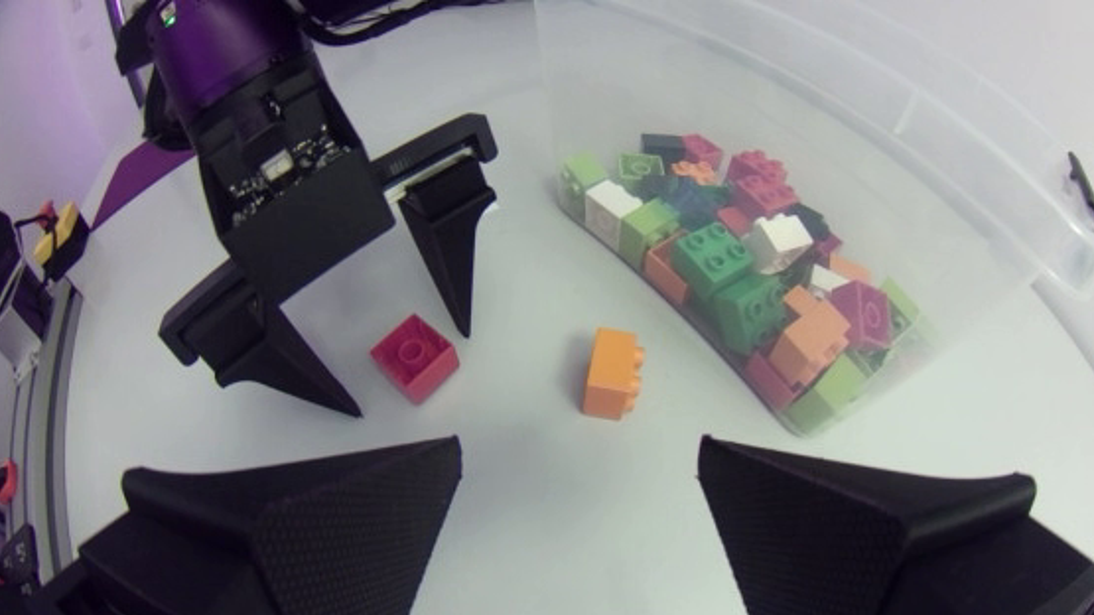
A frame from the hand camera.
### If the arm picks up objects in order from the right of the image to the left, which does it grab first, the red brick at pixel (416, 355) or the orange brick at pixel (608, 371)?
the orange brick

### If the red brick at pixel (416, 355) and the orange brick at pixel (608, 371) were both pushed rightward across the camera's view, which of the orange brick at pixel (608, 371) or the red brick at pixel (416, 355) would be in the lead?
the orange brick

